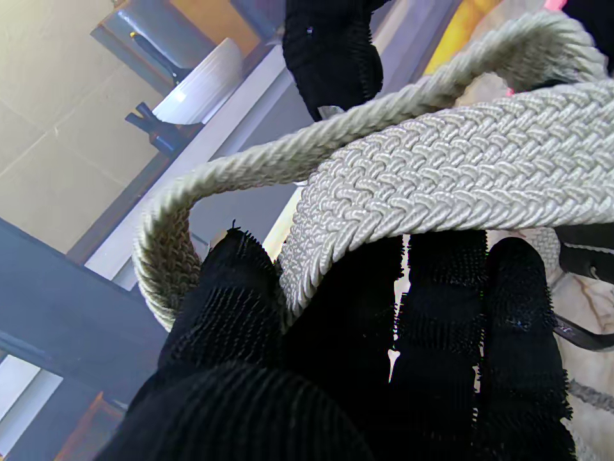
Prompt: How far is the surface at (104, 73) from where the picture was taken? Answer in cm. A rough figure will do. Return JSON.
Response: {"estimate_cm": 37}

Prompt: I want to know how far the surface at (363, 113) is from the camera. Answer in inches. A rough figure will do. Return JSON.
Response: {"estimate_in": 3}

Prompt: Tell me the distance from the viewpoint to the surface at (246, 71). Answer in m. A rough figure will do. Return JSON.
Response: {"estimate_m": 0.46}

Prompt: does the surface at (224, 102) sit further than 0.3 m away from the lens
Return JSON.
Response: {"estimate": true}

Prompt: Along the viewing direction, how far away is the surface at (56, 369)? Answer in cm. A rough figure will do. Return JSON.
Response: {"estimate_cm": 31}

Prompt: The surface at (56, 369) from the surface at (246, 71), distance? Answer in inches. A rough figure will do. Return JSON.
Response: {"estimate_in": 15}

